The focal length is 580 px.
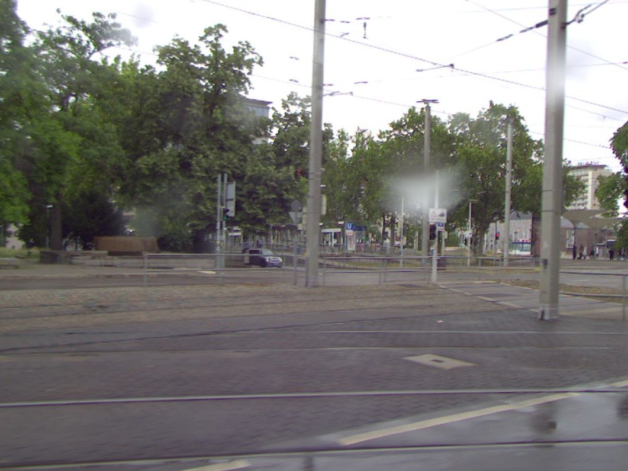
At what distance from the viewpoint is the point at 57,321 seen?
10543mm

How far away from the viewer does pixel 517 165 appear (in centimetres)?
5372

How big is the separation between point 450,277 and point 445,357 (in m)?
14.7

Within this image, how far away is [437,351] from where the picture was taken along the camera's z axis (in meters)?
7.99

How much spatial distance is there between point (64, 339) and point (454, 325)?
6438 millimetres

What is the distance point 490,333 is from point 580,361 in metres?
2.22

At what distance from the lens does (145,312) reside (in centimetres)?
1177

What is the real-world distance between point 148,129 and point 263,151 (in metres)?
7.31

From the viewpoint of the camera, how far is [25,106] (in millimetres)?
25139

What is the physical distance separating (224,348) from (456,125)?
170ft

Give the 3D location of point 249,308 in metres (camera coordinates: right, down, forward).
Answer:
(-1.41, 1.53, 12.68)

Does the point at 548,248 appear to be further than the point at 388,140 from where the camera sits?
No

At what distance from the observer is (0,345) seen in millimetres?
7869

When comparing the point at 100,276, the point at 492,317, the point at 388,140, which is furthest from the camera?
the point at 388,140

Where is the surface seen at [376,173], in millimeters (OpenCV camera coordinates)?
(6337, -5990, 59091)

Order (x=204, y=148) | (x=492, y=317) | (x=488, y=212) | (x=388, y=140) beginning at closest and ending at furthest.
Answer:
(x=492, y=317) → (x=204, y=148) → (x=488, y=212) → (x=388, y=140)

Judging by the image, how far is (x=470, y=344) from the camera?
8.50m

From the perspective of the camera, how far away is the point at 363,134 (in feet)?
243

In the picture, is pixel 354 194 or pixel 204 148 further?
pixel 354 194

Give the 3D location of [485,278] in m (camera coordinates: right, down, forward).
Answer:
(6.53, 1.60, 22.18)

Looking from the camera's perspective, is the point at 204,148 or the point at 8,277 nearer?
the point at 8,277

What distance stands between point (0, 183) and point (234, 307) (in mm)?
15608

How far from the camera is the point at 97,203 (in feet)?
116
